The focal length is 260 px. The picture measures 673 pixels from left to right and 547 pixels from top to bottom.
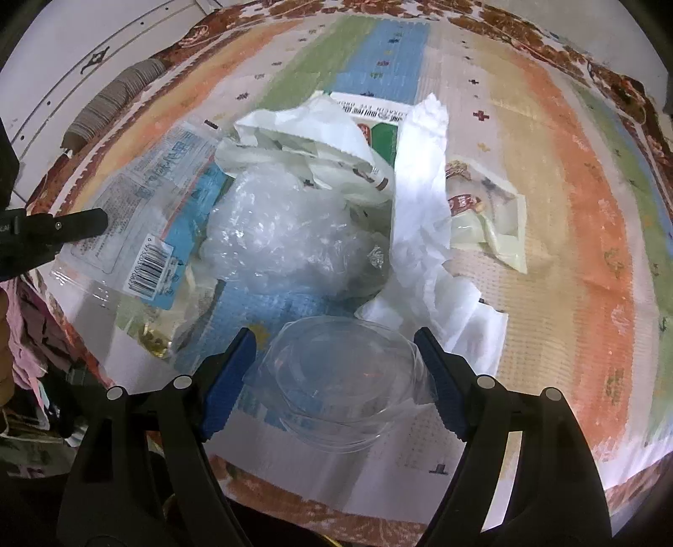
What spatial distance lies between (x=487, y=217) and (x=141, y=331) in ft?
0.826

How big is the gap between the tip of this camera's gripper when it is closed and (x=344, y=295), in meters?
0.034

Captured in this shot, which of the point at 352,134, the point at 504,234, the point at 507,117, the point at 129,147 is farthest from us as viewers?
the point at 129,147

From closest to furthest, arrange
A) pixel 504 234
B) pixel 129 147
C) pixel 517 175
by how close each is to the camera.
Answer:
pixel 504 234, pixel 517 175, pixel 129 147

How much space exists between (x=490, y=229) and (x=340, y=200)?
100mm

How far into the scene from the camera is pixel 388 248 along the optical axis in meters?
0.138

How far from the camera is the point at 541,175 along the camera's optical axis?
200 mm

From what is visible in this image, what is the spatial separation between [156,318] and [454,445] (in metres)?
0.217

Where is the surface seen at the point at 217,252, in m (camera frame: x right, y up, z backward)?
(-0.069, 0.008, -0.142)

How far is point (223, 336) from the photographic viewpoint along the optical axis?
0.170 meters

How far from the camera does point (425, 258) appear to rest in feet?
0.435

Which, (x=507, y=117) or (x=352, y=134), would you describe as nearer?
(x=352, y=134)

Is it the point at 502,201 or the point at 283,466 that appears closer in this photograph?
the point at 283,466

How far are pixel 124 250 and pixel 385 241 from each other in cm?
17.1

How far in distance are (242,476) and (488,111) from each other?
449 millimetres

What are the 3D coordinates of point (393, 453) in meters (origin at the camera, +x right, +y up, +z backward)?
(0.036, -0.116, -0.126)

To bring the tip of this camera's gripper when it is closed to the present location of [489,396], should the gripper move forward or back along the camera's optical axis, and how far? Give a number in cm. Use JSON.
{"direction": "back", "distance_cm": 6.9}

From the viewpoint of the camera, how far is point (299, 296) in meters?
0.176

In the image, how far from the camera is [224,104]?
0.306 meters

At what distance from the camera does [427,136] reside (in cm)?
11.6

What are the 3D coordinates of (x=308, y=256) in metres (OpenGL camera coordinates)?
(-0.014, 0.005, -0.139)

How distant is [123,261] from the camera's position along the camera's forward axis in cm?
13.1

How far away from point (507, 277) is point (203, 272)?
0.231 metres

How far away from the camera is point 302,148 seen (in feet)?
0.430

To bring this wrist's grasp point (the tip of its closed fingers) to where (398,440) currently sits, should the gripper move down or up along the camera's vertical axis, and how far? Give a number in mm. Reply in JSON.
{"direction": "down", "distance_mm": 71}

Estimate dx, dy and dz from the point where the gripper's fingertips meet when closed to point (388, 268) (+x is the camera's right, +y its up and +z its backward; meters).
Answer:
(0.029, 0.035, -0.014)

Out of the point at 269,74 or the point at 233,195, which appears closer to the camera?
the point at 233,195
